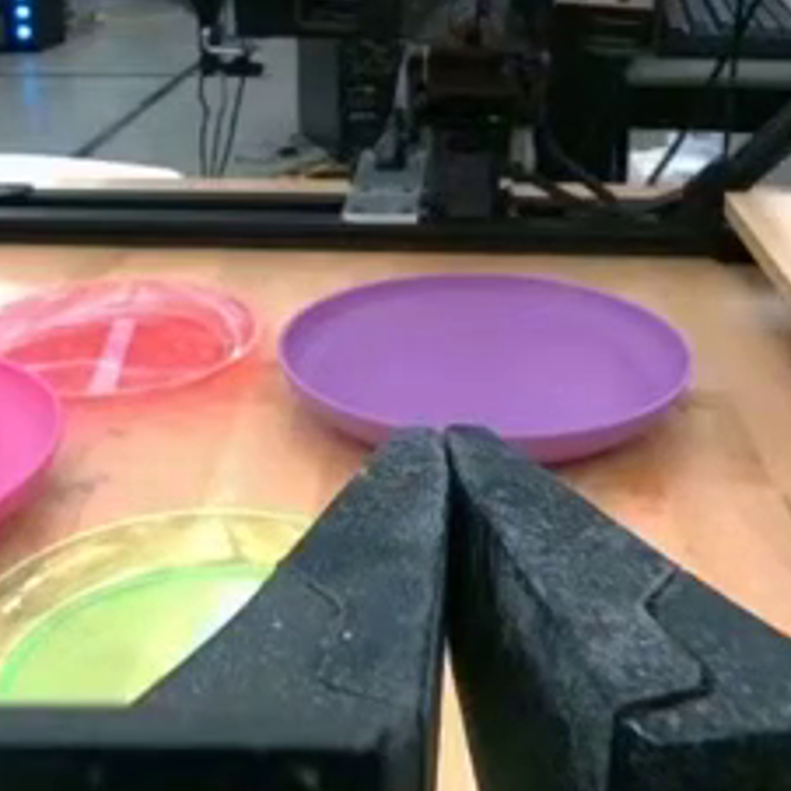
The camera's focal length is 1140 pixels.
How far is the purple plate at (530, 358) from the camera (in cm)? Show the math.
Physical span ≈ 19.5 cm
Edge pixels: (281, 342), (688, 384)
Apparent span = √((688 - 281)² + (384 - 342)²) = 409 px
Depth = focal length · physical span / apparent span = 1140 · 19.5 / 409 = 54.4 cm
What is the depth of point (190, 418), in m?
0.532
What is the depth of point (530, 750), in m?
0.078
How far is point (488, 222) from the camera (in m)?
0.756
